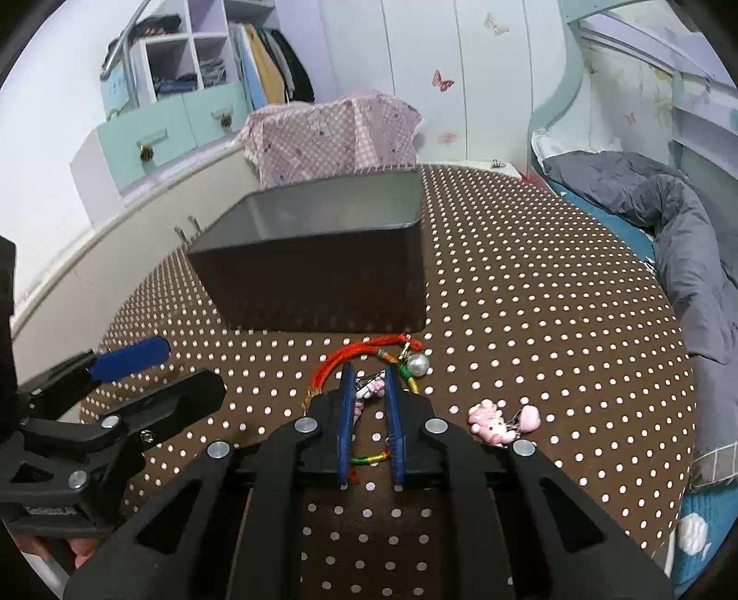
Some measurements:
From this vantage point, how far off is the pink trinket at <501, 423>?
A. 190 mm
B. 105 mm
B.
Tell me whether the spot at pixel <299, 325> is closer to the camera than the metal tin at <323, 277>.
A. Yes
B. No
B.
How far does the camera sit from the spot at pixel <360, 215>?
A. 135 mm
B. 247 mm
A.
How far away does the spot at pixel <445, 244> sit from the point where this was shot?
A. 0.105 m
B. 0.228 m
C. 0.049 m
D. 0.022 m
B.
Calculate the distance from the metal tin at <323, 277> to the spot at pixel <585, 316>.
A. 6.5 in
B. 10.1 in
A.
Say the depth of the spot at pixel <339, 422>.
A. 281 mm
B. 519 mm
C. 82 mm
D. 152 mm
C.
